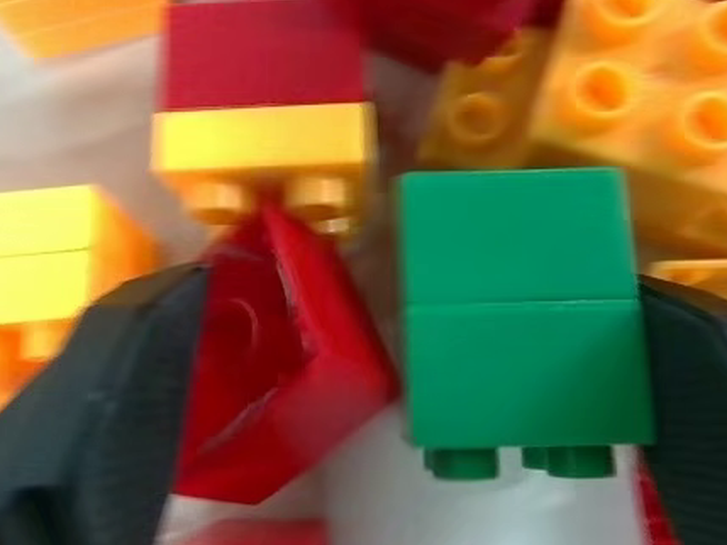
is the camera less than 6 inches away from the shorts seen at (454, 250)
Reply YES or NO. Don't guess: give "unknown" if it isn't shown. unknown
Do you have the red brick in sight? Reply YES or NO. YES
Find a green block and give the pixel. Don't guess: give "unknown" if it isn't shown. (526, 325)
